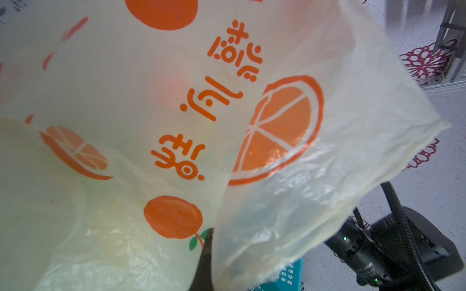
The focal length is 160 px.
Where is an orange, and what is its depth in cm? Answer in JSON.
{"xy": [162, 14], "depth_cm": 12.5}
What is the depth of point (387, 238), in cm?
22.4
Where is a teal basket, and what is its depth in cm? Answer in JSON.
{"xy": [290, 281], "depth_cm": 33.9}
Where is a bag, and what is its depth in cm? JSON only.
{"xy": [157, 152], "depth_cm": 12.3}
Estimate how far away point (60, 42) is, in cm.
10.3
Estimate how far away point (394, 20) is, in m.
0.40
